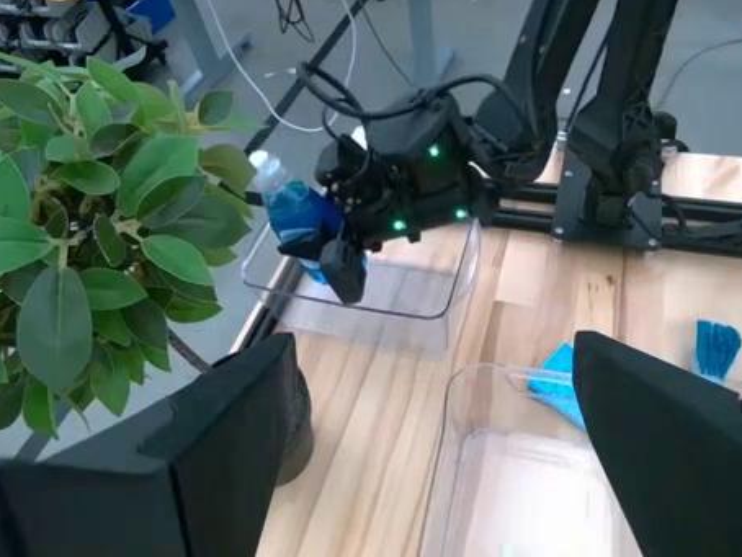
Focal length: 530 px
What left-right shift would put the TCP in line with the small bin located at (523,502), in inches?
right by 4.3

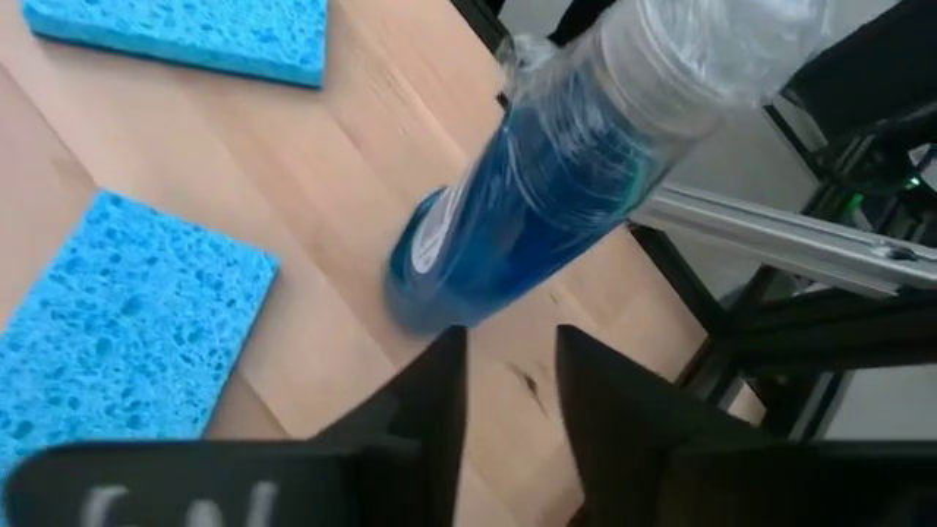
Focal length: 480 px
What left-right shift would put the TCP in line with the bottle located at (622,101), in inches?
right by 0.7

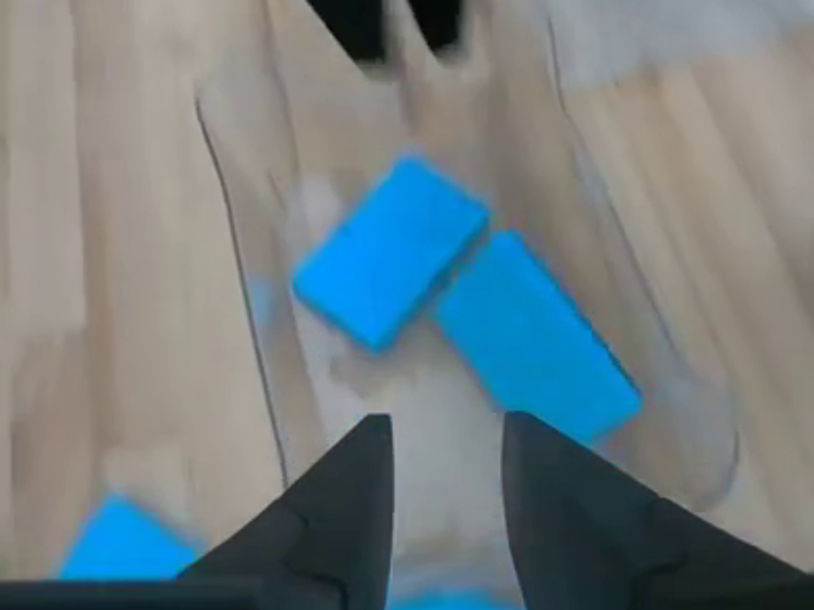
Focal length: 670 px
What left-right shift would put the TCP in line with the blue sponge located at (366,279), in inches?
left by 0.9

